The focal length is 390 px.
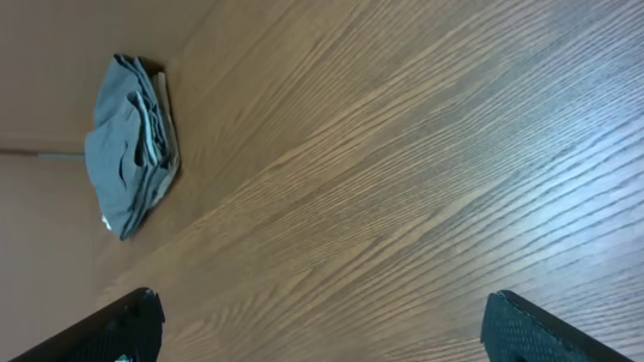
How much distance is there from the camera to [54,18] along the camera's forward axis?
650mm

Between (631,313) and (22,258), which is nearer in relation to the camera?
(631,313)

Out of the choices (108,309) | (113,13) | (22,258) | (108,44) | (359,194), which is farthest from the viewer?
(22,258)

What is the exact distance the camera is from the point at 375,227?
439 millimetres

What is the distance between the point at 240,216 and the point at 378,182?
10.08 inches

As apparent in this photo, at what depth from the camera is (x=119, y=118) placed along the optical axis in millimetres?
781

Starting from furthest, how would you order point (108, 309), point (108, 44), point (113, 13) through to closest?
1. point (108, 44)
2. point (113, 13)
3. point (108, 309)

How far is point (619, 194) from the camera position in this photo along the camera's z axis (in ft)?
0.97

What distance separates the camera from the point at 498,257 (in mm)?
350

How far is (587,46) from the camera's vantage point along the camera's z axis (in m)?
0.32

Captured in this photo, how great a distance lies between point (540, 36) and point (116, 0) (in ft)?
2.16

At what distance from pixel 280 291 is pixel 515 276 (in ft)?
0.98

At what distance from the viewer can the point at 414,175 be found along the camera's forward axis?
0.41 metres

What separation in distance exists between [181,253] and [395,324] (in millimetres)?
444

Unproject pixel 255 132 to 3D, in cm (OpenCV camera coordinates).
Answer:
(-10.3, -7.5, 60.0)

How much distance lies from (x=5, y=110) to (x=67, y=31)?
0.28 meters

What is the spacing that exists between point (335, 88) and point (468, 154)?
200mm

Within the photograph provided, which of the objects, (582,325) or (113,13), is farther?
(113,13)

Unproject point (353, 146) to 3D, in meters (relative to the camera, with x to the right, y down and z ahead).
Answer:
(0.038, -0.042, 0.471)

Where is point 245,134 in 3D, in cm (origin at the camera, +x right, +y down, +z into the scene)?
(-12.1, -7.3, 61.6)

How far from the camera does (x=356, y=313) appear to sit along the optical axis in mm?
445

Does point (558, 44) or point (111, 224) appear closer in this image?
point (558, 44)

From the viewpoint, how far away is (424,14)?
425mm
